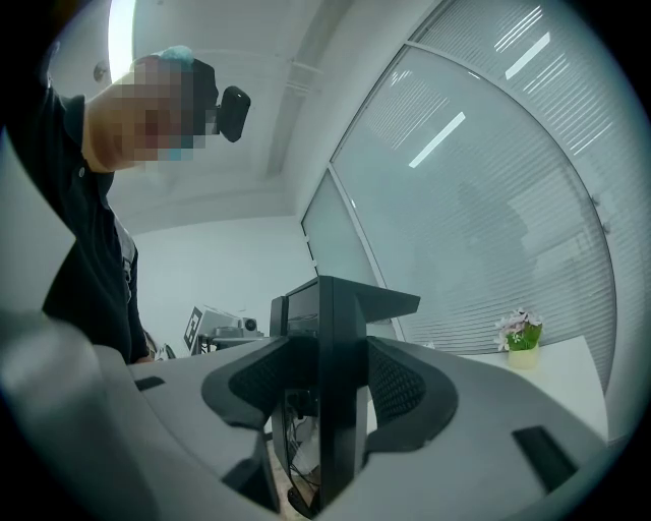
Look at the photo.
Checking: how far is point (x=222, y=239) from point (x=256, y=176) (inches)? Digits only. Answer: 47.9
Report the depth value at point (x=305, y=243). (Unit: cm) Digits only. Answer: 194.0
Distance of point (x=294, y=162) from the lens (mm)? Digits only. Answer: 1870
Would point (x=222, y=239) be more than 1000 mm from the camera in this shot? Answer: yes
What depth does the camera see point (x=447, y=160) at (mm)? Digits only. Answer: 510
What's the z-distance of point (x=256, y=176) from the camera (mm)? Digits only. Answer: 2147
